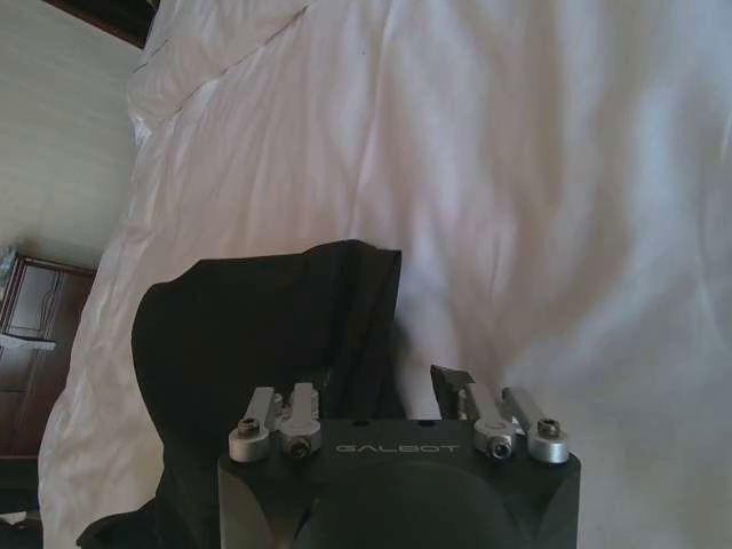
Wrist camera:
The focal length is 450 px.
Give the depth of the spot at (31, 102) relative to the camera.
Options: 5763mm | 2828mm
2828mm
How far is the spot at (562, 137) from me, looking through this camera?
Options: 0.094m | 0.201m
0.201m
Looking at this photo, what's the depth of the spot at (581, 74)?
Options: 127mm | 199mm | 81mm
199mm
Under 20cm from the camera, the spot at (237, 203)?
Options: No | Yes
No
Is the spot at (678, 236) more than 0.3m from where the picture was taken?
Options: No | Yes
No
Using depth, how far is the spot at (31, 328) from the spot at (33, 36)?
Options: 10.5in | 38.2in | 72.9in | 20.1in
72.9in
